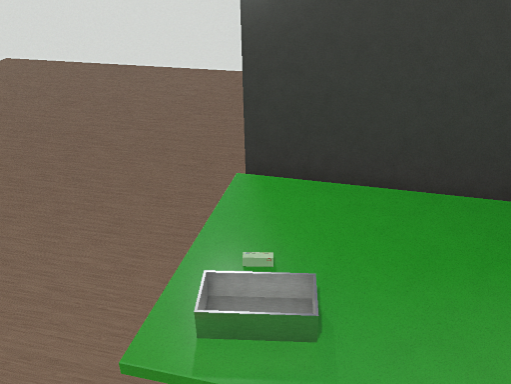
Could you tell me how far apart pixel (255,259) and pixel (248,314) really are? 20.5 centimeters
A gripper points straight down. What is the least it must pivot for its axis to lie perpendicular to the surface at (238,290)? 90°
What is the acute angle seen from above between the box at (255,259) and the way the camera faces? 86°
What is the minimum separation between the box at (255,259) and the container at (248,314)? 9.2 centimeters
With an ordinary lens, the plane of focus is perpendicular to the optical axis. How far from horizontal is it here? 60°
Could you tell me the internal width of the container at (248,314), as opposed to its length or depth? 10.0 centimeters
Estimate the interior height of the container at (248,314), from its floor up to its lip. 5.7 centimeters
